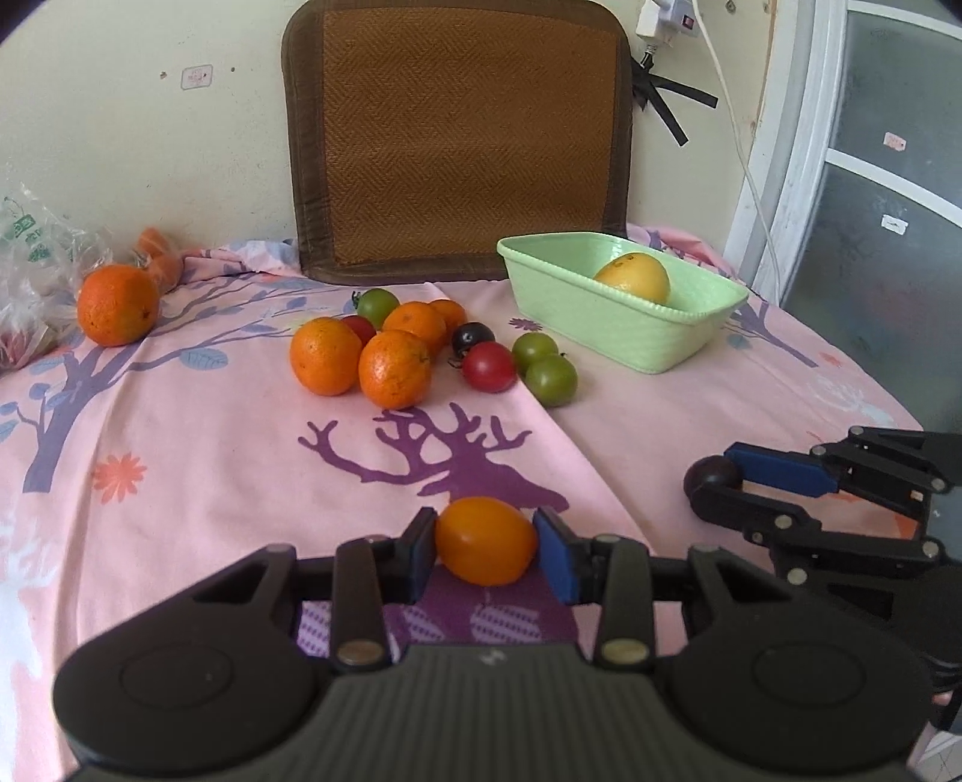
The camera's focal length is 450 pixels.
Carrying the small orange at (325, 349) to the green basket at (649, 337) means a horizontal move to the right in the frame.
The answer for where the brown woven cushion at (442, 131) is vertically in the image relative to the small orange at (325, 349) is up.
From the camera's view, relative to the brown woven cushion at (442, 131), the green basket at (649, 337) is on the right.
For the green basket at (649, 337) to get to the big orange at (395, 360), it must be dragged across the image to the left.
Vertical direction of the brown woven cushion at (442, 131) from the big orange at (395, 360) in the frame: up
